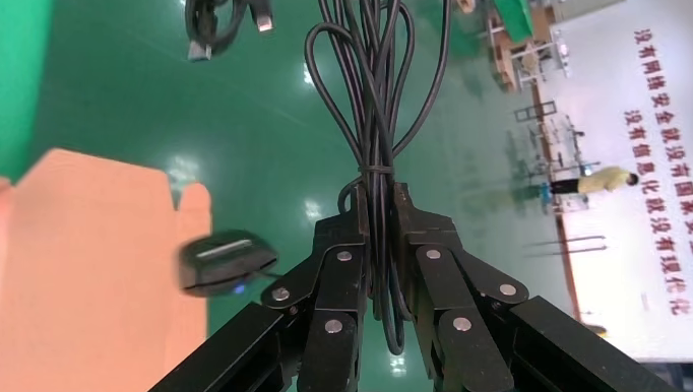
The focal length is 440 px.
Need to know how much deeper the spot at (638, 271) is than the spot at (329, 232). Measure in inches. A rough figure will do. 188in
What depth does the camera see the spot at (623, 278) at, in inches? A rough figure will do. 195in
Which is the closer of the two, the spot at (436, 320) or the spot at (506, 387)? the spot at (506, 387)
How far is the spot at (599, 202) from me, looking through this camera, in inches? A rough figure will do. 202in
